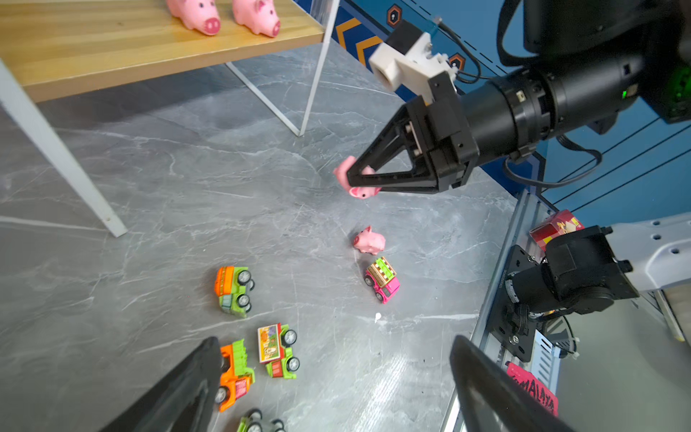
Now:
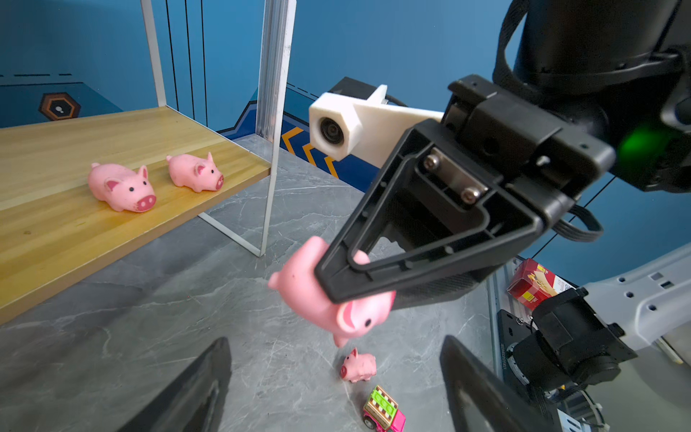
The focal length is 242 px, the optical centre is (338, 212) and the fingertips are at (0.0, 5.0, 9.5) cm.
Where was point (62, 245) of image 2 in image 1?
[146, 41]
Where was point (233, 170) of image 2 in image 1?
[288, 25]
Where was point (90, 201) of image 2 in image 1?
[166, 14]
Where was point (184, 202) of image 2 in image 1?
[243, 39]
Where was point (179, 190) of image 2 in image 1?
[239, 28]
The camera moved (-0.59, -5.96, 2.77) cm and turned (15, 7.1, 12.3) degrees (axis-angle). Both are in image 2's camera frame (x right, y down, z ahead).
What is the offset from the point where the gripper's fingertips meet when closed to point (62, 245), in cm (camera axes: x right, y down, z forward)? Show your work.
Match in image 1: (146, 41)
Lens distortion: small, but non-square pixels can throw off triangulation
Estimated depth ≈ 16.4 cm
Right of the camera = (x − centre x) × depth / focal length = (62 − 338) × 16.4 / 242 = -18.7 cm
Down from the camera = (y − centre y) × depth / focal length = (245 − 212) × 16.4 / 242 = 2.2 cm
From the fingertips = (right, down, depth) − fingertips = (-18.7, 2.2, 16.4) − (0.0, 5.0, 9.5) = (-18.7, -2.8, 6.9) cm
Is that point where the fingertips would close? no
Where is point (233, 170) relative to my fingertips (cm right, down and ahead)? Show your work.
Match in image 1: (288, 25)
Lens distortion: small, but non-square pixels can throw off triangulation
Estimated depth ≈ 27.9 cm
Right of the camera ≈ -12.1 cm
Down from the camera ≈ -4.5 cm
From the fingertips = (right, down, depth) − fingertips = (-12.1, -4.5, 27.9) − (0.0, 5.0, 9.5) = (-12.1, -9.5, 18.4) cm
Is that point where the fingertips would close? no
